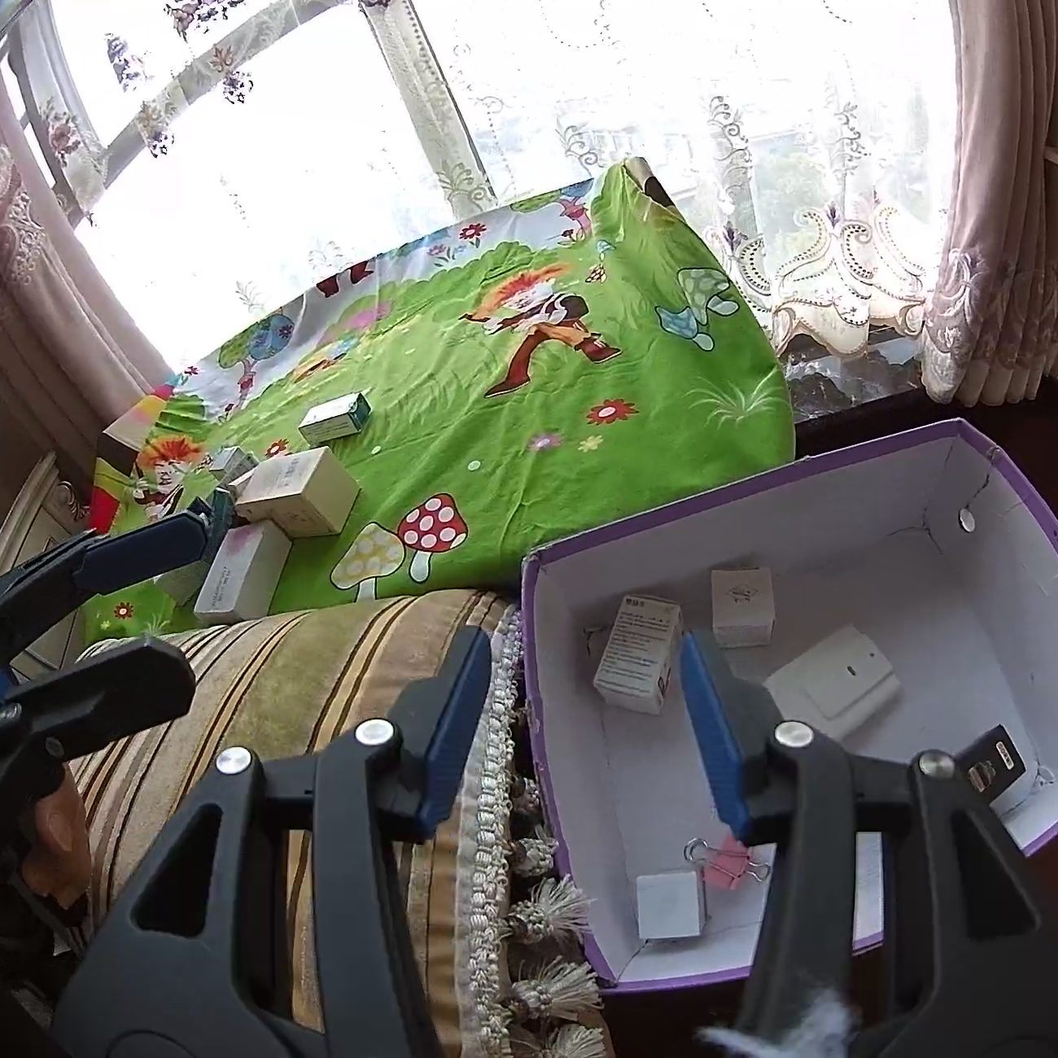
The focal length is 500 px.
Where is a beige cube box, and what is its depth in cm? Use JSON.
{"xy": [743, 607], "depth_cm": 30.7}
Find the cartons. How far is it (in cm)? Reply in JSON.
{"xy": [299, 493], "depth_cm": 32.9}
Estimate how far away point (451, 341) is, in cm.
52.0
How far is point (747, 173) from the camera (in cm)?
66.4
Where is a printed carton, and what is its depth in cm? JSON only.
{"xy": [639, 656], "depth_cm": 30.7}
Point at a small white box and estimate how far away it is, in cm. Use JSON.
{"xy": [670, 904], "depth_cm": 20.2}
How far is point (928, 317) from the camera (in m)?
0.870
